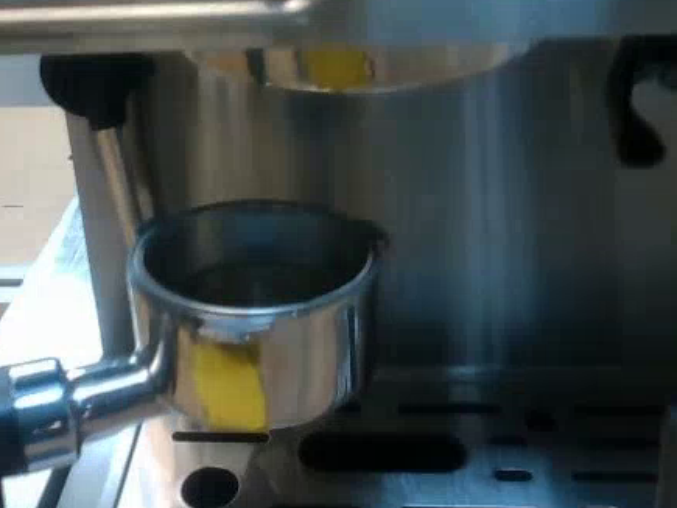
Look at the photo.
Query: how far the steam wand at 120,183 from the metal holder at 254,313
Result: 11.7 cm
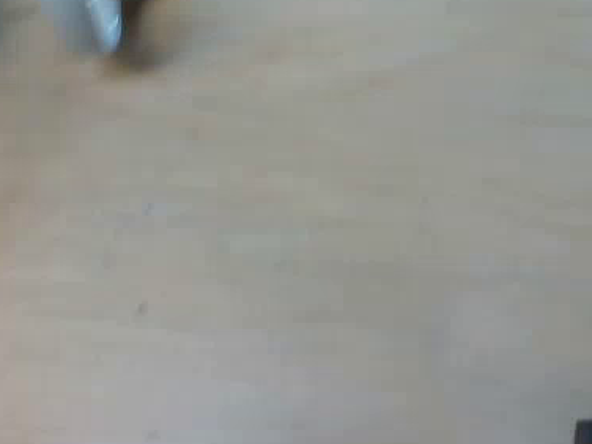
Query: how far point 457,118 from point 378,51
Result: 3.9 cm
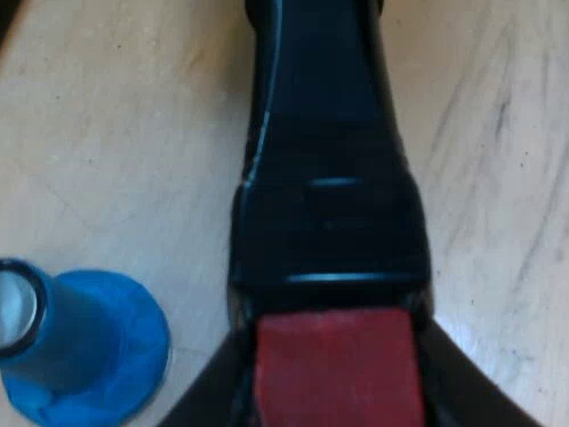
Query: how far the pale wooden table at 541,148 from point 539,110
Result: 1.5 cm
